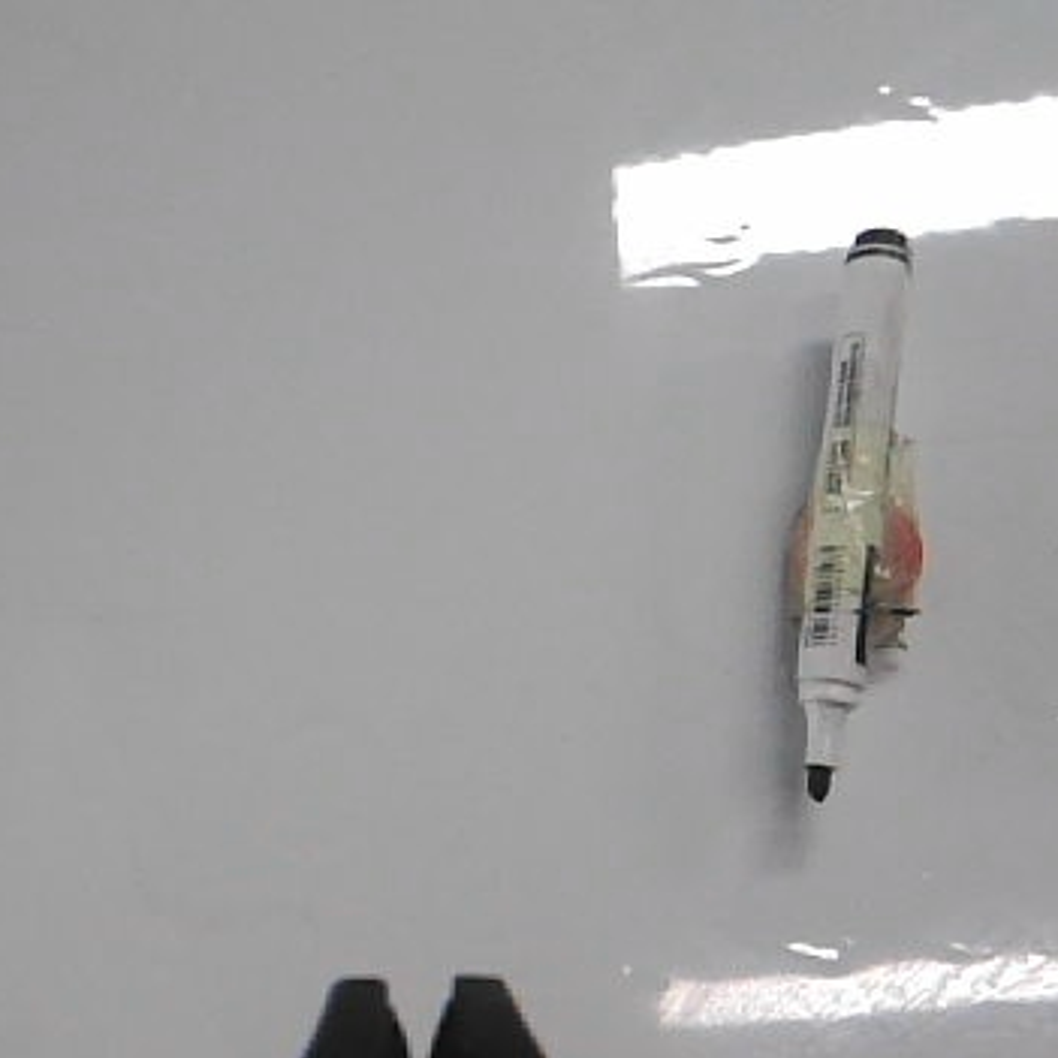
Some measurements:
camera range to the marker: 13.3 inches.
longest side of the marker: 5.3 inches.
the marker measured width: 0.6 inches.
